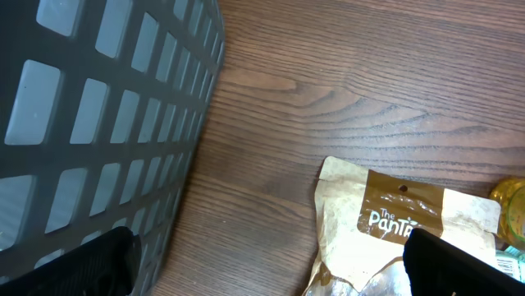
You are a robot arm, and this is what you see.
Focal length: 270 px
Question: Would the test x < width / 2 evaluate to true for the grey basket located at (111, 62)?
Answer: Yes.

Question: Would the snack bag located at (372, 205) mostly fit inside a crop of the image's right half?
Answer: Yes.

